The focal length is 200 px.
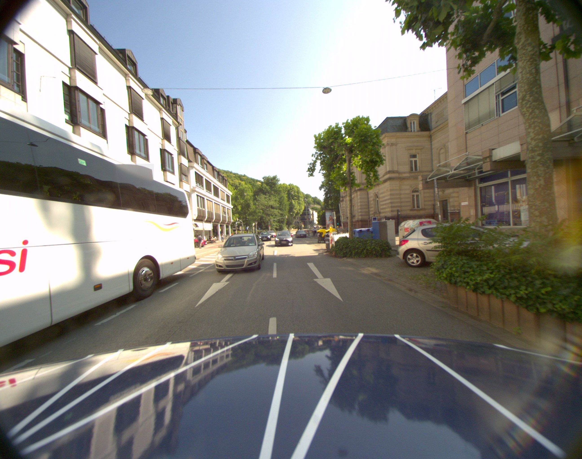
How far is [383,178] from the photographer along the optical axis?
84.9 ft

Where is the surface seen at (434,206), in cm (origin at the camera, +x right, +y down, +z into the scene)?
(1728, -310, 2476)

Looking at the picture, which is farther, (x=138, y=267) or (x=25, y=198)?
(x=138, y=267)

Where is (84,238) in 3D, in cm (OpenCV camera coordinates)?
(-377, 12, 371)

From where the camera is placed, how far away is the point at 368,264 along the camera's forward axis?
8.92 metres

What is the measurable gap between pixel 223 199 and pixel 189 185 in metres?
15.1

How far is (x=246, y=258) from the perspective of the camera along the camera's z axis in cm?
754

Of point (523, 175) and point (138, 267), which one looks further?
point (523, 175)

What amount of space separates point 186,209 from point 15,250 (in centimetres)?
542

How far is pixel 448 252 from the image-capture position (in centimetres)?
470

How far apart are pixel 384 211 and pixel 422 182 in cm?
1419

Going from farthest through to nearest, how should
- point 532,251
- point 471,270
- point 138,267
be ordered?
point 138,267 > point 471,270 > point 532,251

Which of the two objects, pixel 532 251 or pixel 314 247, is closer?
pixel 532 251

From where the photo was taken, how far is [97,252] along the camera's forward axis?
3.92 m

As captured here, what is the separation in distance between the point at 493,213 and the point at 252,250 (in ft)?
47.6

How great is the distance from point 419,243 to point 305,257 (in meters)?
6.22

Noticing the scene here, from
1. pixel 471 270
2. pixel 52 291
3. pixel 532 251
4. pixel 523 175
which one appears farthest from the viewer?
pixel 523 175

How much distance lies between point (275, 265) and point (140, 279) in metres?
5.45

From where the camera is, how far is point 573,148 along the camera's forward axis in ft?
23.5

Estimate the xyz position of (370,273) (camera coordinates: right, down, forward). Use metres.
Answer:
(2.84, 1.49, 7.38)

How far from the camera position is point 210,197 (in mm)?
33475

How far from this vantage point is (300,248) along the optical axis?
56.9 feet

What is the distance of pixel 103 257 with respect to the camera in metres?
4.06
